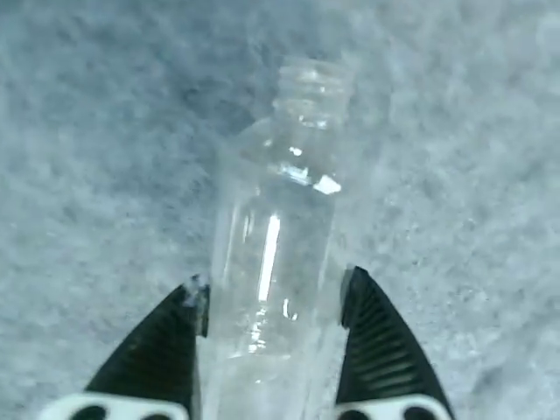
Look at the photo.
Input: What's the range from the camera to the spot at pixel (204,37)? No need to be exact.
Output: about 11 centimeters
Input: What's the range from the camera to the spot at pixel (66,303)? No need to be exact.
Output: about 14 centimeters
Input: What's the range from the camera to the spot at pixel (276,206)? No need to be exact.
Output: about 12 centimeters
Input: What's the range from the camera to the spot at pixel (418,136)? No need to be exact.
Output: about 12 centimeters
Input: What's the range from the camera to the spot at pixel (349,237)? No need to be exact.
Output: about 13 centimeters
